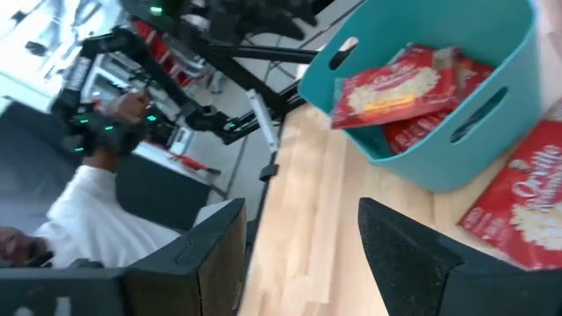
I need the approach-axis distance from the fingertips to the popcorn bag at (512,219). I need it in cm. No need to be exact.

12

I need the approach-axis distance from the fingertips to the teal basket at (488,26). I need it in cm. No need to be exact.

22

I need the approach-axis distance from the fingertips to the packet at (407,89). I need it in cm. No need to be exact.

27

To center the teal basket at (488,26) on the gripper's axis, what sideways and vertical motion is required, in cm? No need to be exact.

right: 20; up: 8

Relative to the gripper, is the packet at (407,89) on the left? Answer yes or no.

no

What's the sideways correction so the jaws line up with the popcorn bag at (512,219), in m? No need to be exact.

right: 0.20

